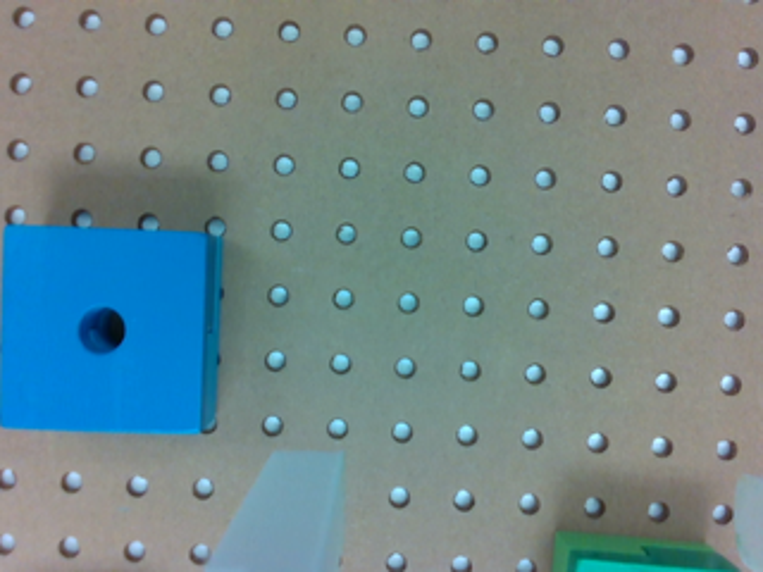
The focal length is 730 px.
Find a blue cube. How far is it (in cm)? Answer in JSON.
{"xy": [106, 330], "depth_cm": 27.3}
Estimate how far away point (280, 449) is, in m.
0.285
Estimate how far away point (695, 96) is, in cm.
28.5
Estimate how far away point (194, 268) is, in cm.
25.4
